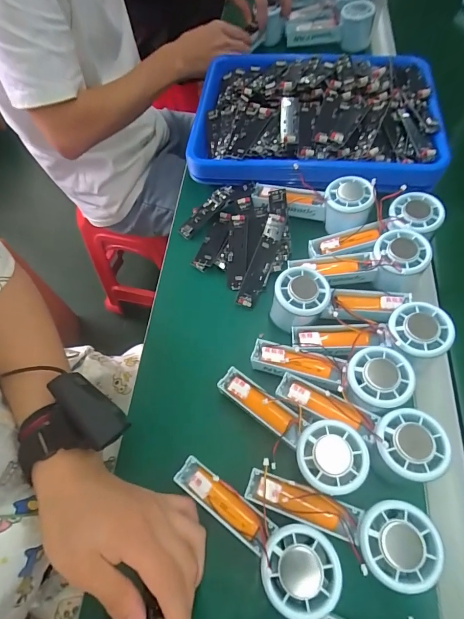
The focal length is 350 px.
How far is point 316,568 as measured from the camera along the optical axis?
25.9 cm

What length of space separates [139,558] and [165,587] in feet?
0.087

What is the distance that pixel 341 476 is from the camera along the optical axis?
28.6 cm

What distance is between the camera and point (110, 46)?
25.65 inches

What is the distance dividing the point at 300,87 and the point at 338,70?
0.088 metres

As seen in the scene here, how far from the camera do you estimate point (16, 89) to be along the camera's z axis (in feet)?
1.607

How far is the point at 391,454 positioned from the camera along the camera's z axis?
295mm

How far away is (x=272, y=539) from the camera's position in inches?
10.80

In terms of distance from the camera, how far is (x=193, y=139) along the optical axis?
0.503 m

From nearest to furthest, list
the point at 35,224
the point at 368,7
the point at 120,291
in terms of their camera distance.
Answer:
the point at 368,7 < the point at 120,291 < the point at 35,224

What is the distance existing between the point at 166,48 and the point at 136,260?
29.31 inches

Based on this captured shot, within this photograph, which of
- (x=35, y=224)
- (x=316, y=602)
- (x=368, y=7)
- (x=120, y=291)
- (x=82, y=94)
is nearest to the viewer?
(x=316, y=602)

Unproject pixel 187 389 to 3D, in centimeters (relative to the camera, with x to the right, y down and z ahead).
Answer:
(-5.0, 9.0, 40.0)

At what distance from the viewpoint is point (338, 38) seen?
2.200 ft

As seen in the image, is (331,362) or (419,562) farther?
(331,362)

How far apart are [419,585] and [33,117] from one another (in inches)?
27.10

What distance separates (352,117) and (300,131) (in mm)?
74

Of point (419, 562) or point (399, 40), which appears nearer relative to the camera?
point (419, 562)

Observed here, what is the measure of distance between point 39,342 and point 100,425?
0.159 meters

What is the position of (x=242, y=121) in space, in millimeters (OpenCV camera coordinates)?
(15, -260, 490)

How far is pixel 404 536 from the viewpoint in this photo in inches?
10.46

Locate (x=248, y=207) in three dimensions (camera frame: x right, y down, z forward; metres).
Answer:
(0.021, -0.130, 0.453)
